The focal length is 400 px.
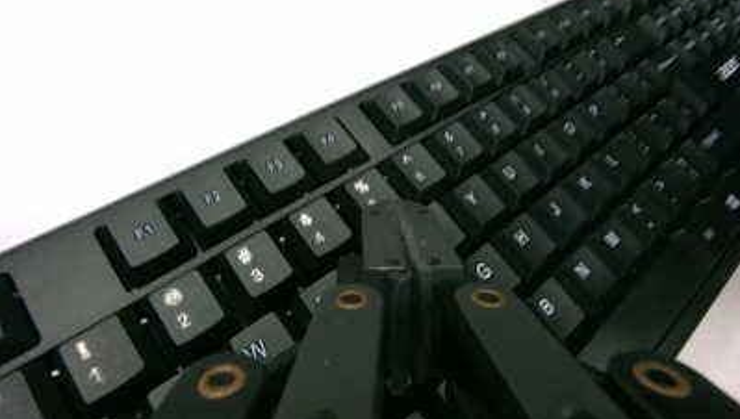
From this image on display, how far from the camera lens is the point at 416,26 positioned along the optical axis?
0.633 ft

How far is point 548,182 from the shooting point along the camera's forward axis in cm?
13.8

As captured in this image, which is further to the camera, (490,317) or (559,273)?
(559,273)

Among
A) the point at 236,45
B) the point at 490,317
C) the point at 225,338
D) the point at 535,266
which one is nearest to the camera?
the point at 490,317

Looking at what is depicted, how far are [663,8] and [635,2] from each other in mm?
18

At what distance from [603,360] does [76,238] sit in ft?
0.458

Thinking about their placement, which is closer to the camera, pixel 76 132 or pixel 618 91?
pixel 76 132

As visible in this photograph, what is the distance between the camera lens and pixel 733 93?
196 mm

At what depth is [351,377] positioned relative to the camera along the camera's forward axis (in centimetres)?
5.2

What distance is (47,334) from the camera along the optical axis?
85 millimetres

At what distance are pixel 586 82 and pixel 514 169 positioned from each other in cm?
6.5

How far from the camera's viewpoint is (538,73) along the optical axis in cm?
16.5

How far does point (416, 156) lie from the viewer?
12.6 cm

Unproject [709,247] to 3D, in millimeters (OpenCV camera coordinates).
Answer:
(117, 13, 141)

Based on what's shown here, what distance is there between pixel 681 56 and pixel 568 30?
0.209ft

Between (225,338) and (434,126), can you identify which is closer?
(225,338)

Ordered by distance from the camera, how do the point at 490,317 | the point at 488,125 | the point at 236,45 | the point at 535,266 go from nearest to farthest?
the point at 490,317 → the point at 535,266 → the point at 488,125 → the point at 236,45

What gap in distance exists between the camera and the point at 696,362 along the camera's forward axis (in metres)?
0.140

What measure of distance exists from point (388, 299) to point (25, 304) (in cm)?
8.1

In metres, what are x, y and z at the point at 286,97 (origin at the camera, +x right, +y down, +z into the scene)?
(-0.032, -0.043, 0.154)

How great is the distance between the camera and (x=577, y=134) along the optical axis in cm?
14.9

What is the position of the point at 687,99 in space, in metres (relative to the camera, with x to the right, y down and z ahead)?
(0.139, -0.048, 0.178)

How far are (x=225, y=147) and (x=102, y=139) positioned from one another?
0.127 feet
